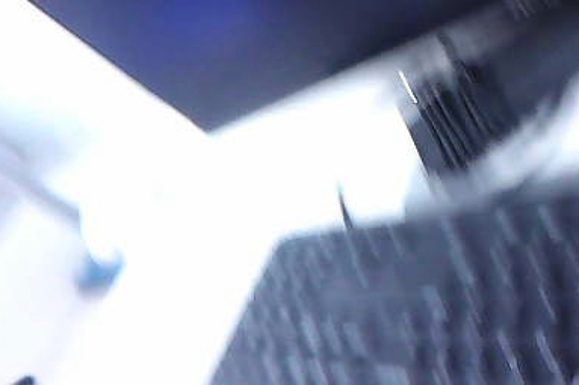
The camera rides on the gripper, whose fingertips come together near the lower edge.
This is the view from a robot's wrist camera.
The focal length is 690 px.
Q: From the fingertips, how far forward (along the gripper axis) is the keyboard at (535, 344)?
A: The approach depth from the fingertips to the keyboard at (535, 344) is about 12.6 cm.
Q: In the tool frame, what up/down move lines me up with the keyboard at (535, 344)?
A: In the gripper frame, the vertical correction needed to align with the keyboard at (535, 344) is 14.0 cm down.
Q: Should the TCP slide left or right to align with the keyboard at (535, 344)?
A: From the hand's current position, the keyboard at (535, 344) is to the right.
